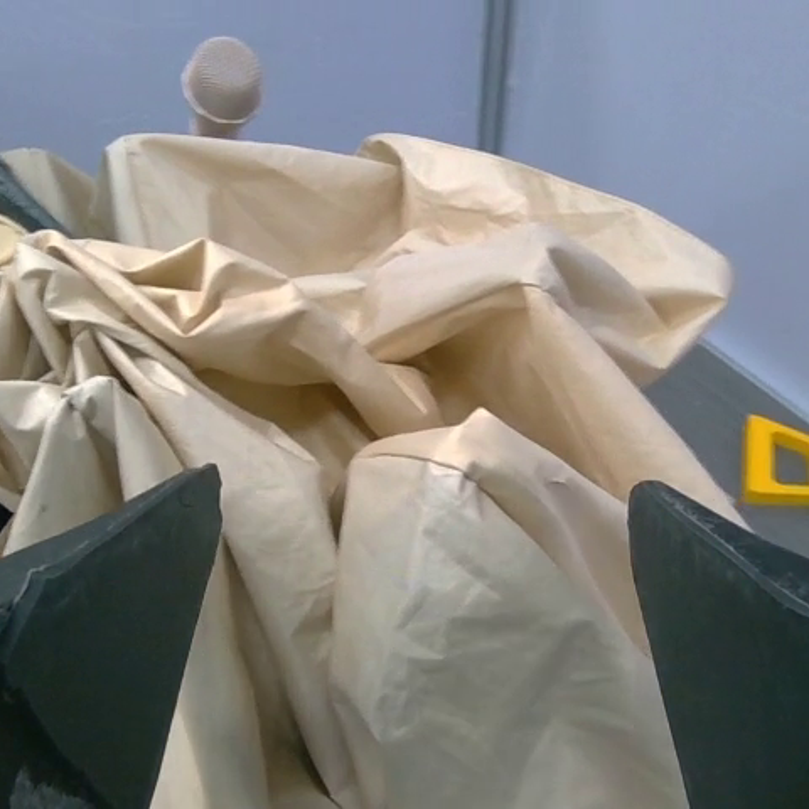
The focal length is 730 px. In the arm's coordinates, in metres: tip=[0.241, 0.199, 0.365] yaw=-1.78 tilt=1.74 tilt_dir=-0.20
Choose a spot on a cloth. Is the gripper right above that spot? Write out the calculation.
Cloth: at (403, 675)
Spot straight below the gripper: (420, 489)
Gap right in the picture ~ -0.002 m
Gap up in the picture ~ -0.029 m
Picture right, in the arm's axes = (cos(yaw), sin(yaw)) = (cos(-1.78), sin(-1.78)) = (-0.208, -0.978)
Picture up, in the arm's axes = (-sin(yaw), cos(yaw)) = (0.978, -0.208)
Move = gap right * picture right + gap up * picture up = -0.002 * (-0.208, -0.978) + (-0.029) * (0.978, -0.208) = (-0.028, 0.008) m
New position = tip + move = (0.241, 0.199) + (-0.028, 0.008) = (0.213, 0.207) m
Length of the move = sqrt((-0.028)**2 + 0.008**2) = 0.029 m
Lined up (within 0.02 m)? 0.029 >= 0.02, so no
